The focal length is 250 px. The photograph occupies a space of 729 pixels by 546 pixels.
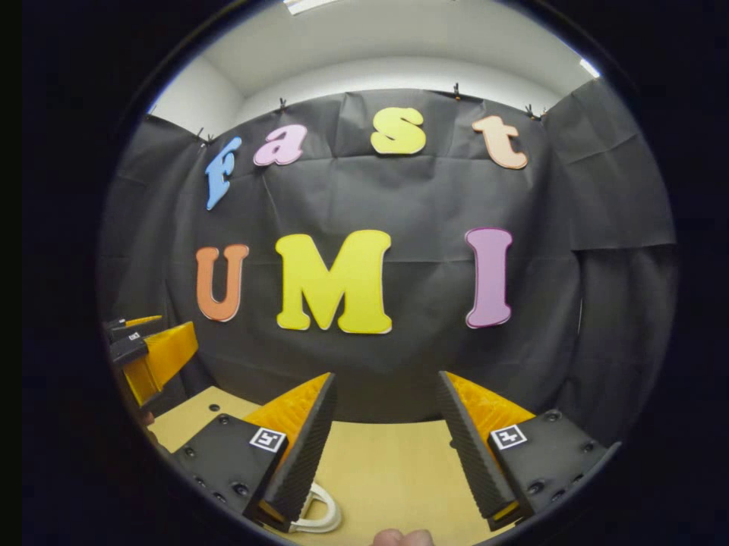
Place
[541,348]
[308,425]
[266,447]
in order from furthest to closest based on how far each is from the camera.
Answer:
1. [541,348]
2. [308,425]
3. [266,447]

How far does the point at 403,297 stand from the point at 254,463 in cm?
63.8

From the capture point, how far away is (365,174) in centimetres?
72.1

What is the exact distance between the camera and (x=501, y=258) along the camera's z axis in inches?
25.78

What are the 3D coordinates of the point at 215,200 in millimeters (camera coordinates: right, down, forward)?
(-583, -334, 811)

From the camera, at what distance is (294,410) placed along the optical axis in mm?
100

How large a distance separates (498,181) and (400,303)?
1.812 ft

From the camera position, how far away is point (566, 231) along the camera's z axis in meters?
0.667

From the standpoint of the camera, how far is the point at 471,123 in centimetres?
71.8

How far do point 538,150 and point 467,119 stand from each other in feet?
1.012

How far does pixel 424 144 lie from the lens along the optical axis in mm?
716

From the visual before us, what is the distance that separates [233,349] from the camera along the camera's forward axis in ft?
2.474

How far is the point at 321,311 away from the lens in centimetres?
69.5

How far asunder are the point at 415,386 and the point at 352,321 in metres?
0.293

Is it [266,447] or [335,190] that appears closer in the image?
[266,447]

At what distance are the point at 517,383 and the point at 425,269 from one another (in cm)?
53.3

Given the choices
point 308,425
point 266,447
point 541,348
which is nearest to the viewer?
point 266,447

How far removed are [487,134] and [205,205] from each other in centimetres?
111.4

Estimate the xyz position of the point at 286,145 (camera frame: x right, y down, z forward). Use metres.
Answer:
(-0.284, -0.521, 0.758)

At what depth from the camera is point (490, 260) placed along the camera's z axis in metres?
0.657

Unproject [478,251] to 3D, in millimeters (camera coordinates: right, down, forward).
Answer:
(323, -77, 662)

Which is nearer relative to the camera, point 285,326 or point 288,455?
point 288,455
